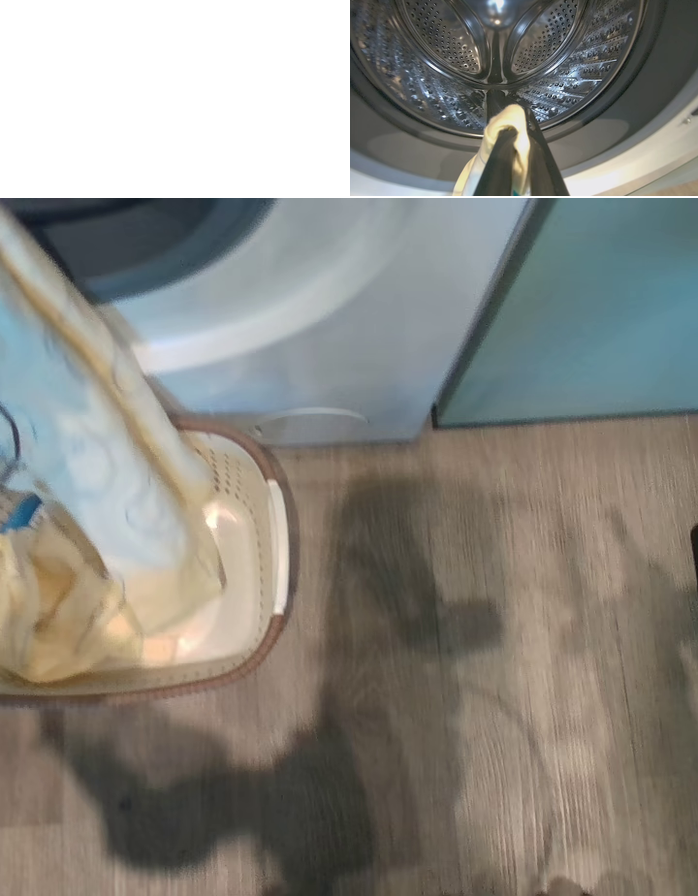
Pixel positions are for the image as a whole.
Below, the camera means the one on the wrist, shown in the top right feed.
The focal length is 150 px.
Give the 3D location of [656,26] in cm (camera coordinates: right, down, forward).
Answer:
(12.6, -6.8, 13.2)

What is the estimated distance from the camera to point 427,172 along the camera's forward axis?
0.173 metres

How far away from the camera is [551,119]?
10.62 inches

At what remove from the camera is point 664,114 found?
0.435ft

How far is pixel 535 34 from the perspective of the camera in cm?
43.1

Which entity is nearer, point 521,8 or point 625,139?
point 625,139

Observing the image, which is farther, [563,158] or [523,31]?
[523,31]

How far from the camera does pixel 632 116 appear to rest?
0.165 meters

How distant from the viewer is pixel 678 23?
0.366 ft

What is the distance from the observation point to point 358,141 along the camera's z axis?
0.127m

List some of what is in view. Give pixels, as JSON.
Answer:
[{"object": "grey rubber ring", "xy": [634, 106]}, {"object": "steel drum", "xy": [546, 42]}]

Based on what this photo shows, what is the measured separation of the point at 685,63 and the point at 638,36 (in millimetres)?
60

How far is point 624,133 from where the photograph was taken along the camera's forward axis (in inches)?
6.68

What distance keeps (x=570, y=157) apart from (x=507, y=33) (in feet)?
1.221

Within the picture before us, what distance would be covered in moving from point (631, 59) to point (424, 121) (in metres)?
0.297

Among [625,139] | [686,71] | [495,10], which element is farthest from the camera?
[495,10]

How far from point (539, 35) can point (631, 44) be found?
30.2 cm

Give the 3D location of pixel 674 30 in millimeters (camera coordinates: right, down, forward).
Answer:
(126, -57, 116)
